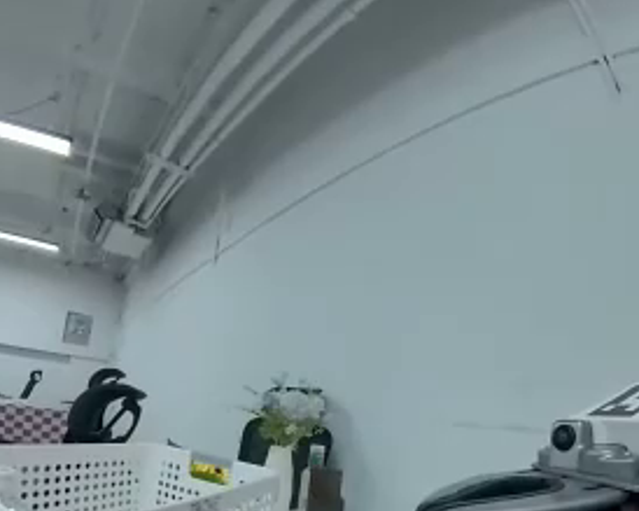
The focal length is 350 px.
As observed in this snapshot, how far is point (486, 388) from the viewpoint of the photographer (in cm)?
87.9

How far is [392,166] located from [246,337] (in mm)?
1215

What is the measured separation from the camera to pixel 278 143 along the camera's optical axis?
2531 mm

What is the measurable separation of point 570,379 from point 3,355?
6.713 meters

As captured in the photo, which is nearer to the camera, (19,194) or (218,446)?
(218,446)

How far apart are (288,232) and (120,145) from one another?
2.872 metres

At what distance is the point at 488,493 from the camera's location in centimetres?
16.2

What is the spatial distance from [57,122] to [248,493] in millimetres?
4376

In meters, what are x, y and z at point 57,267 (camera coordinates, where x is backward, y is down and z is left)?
(-5.164, -0.068, 4.319)

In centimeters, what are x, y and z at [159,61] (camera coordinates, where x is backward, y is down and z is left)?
(-286.1, -170.1, 128.7)

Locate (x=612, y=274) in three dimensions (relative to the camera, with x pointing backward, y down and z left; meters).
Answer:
(-0.755, -0.003, -0.720)

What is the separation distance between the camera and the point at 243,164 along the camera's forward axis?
2.920 metres

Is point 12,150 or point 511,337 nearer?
point 511,337

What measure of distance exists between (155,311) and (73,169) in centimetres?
195.9

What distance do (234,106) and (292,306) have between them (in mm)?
1297

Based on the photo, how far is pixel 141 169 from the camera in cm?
368.9

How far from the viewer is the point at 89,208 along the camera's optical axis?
4.301m

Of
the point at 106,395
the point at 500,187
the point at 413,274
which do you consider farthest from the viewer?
the point at 413,274

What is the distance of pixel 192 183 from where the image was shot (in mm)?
4085

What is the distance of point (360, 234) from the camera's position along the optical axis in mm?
1540

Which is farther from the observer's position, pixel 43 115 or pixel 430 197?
pixel 43 115

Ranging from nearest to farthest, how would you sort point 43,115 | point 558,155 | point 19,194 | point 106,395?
point 106,395
point 558,155
point 43,115
point 19,194

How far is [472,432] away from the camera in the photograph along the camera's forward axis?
852 mm
